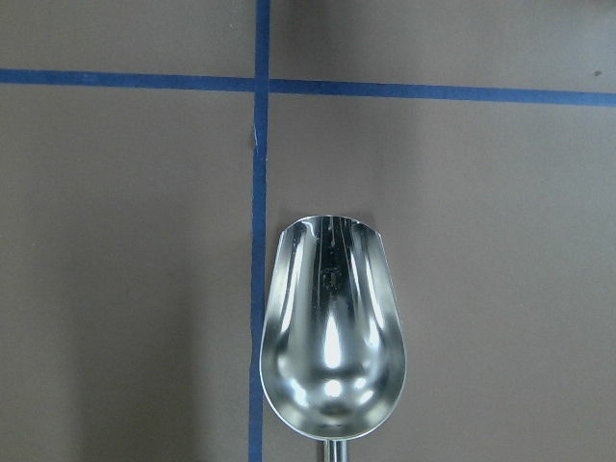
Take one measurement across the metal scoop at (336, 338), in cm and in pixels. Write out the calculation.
Real size: about 10.1 cm
Endpoints: (262, 338), (402, 338)
Size in pixels = 402 - 262 = 140 px
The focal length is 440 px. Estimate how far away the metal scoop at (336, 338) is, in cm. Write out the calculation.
Depth = focal length * real size / size in pixels = 440 * 10.1 / 140 = 31.7 cm
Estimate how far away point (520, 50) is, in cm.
34.3
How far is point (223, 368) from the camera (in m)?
0.329
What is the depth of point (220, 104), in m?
0.324
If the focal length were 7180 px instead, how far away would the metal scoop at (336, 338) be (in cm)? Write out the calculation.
Depth = focal length * real size / size in pixels = 7180 * 10.1 / 140 = 518.0 cm
